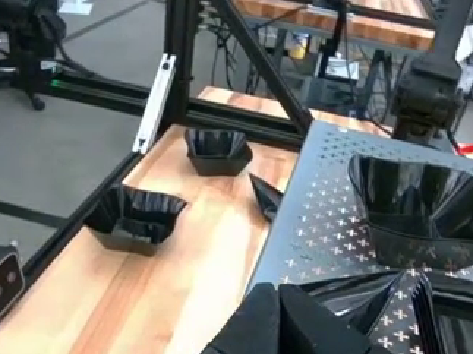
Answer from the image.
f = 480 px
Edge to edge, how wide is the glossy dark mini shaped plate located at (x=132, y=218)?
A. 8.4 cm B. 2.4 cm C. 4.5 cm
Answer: A. 8.4 cm
